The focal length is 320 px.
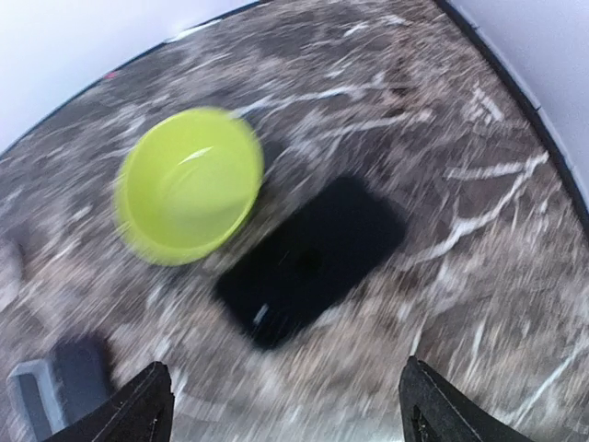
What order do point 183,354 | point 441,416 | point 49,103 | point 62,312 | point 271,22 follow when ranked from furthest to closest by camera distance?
1. point 49,103
2. point 271,22
3. point 62,312
4. point 183,354
5. point 441,416

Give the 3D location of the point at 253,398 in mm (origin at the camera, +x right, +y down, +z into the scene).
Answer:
(-25, 137, 218)

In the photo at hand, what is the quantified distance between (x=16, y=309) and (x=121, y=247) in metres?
0.192

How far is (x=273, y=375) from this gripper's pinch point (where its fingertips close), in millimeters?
143

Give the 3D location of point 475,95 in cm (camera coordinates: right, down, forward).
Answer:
(18.0, -12.0, 24.7)

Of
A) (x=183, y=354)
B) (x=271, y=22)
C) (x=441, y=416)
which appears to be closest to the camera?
(x=441, y=416)

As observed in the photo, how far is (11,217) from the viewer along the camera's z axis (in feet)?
1.008

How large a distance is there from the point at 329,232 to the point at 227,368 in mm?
133

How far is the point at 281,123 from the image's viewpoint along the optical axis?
0.880ft

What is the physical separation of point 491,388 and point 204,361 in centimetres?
23.3

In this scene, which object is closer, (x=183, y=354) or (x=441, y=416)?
(x=441, y=416)

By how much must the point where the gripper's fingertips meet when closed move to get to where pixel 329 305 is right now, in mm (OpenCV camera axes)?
(32, 9, 130)

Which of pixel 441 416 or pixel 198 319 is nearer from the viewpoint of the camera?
pixel 441 416

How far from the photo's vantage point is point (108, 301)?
256 mm

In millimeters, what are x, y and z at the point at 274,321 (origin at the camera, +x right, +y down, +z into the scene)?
(-8, 74, 228)

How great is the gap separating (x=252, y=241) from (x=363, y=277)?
0.089 meters

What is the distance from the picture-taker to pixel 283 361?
0.728ft

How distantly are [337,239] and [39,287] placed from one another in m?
0.324

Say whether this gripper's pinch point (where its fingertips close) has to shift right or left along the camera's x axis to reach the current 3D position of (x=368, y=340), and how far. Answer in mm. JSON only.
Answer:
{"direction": "right", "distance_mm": 60}

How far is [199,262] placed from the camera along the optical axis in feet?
0.822

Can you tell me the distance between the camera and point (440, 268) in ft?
0.720

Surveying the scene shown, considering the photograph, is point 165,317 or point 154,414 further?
point 165,317

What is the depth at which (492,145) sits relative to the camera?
0.765ft

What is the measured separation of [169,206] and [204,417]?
0.179 meters

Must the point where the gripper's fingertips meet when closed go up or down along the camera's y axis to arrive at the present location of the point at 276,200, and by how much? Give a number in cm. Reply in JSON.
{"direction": "up", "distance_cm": 6.9}

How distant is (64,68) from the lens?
0.311 metres

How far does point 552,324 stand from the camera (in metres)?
0.190
